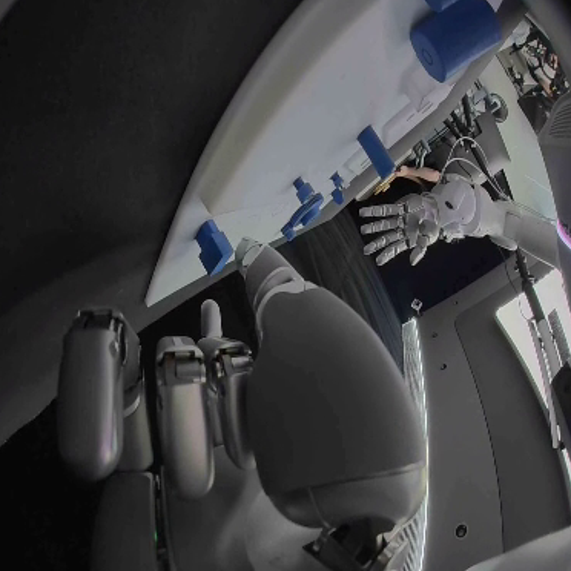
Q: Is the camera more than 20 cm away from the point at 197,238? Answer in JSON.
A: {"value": false}
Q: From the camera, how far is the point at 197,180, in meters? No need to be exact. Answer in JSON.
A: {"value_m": 0.09}
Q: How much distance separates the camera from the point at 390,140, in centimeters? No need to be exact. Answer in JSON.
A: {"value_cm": 27}
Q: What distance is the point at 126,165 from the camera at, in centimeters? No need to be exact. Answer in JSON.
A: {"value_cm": 6}
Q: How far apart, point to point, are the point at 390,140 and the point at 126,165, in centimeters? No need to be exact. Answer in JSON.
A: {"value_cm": 34}
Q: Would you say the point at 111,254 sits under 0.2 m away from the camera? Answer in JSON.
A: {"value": true}
